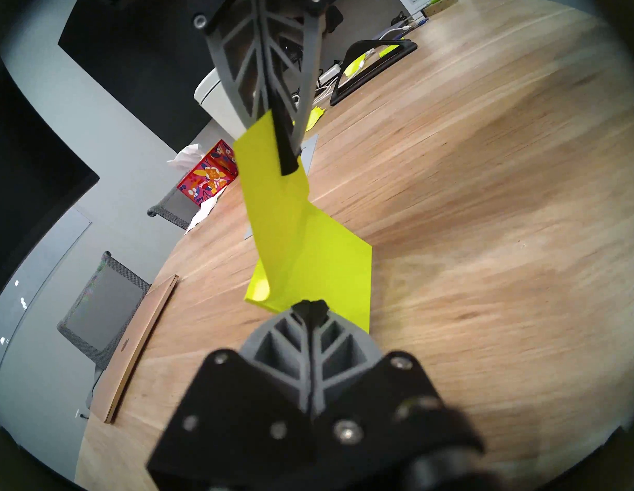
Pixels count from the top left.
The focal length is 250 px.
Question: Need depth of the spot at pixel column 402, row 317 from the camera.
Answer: 5.8in, roughly.

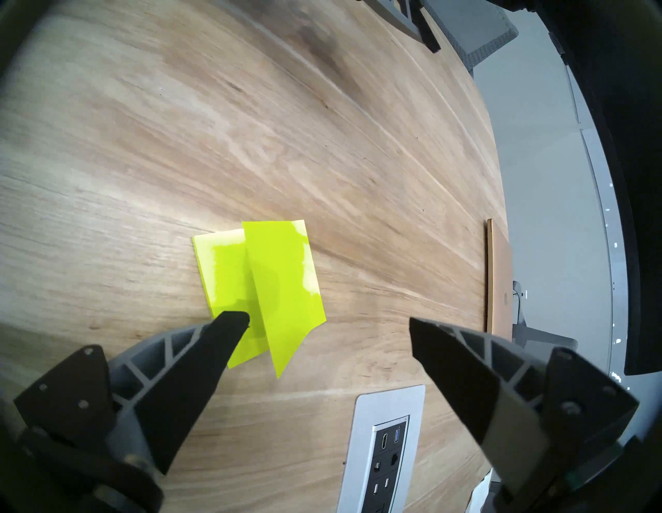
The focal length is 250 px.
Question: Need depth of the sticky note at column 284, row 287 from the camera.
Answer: 5.6in, roughly.

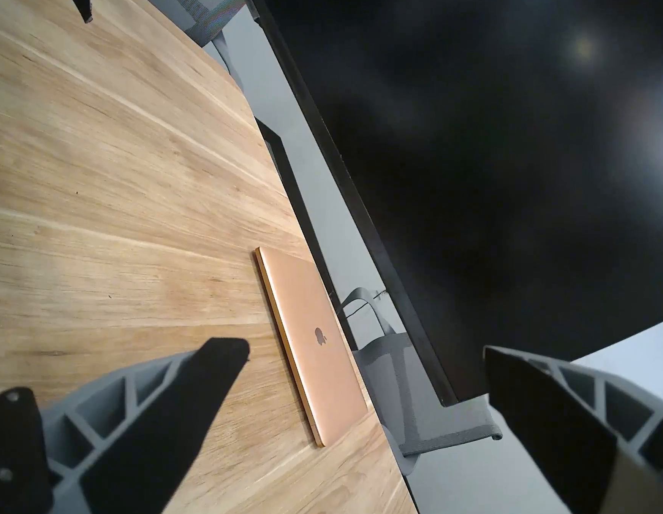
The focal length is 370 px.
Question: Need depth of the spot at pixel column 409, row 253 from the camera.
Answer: 11.3in, roughly.

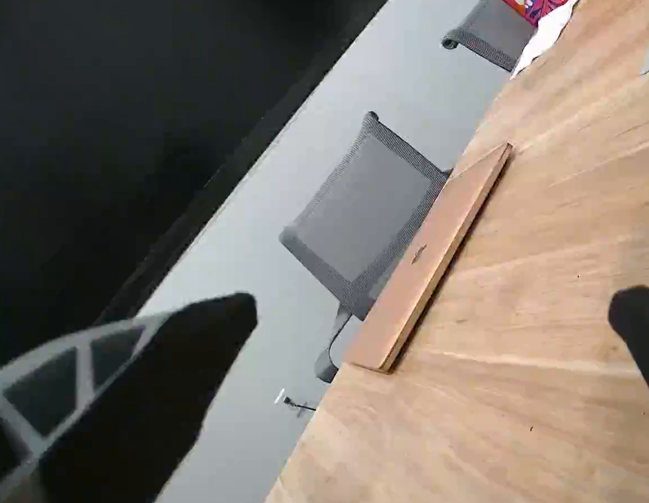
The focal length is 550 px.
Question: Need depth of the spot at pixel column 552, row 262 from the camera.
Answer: 14.7in, roughly.

